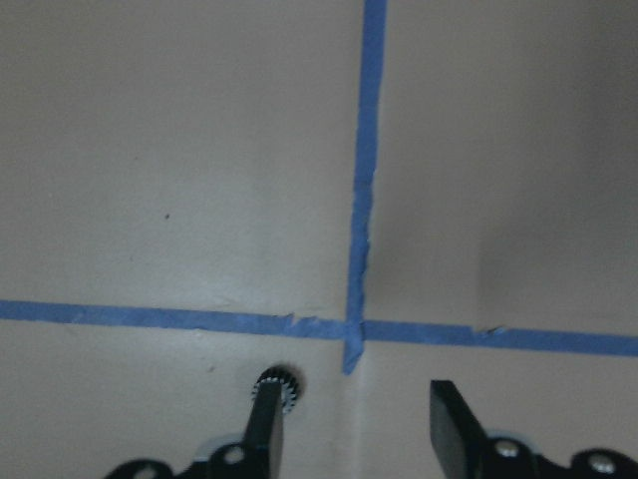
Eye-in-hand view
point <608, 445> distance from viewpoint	21.8cm
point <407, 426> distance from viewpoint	22.6cm
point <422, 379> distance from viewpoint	22.2cm
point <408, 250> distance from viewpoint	21.5cm
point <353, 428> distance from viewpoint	22.8cm
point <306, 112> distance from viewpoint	21.1cm
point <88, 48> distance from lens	21.7cm
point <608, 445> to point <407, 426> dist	9.5cm
